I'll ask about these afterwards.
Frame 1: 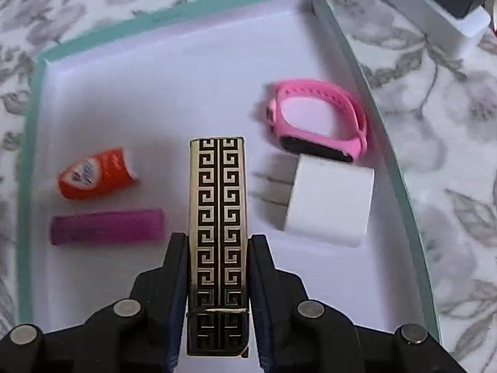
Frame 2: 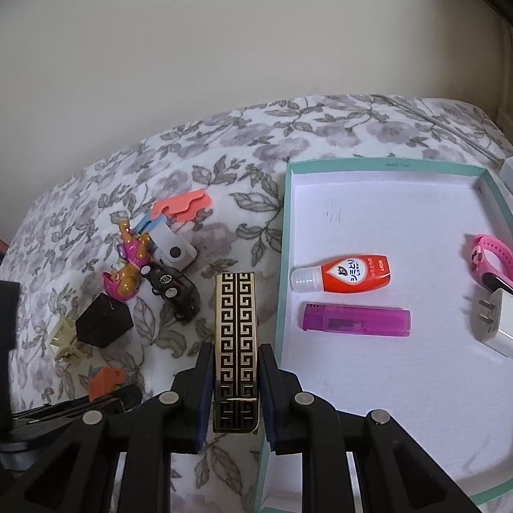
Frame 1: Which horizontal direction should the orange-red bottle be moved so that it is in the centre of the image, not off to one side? right
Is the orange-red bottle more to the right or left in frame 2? right
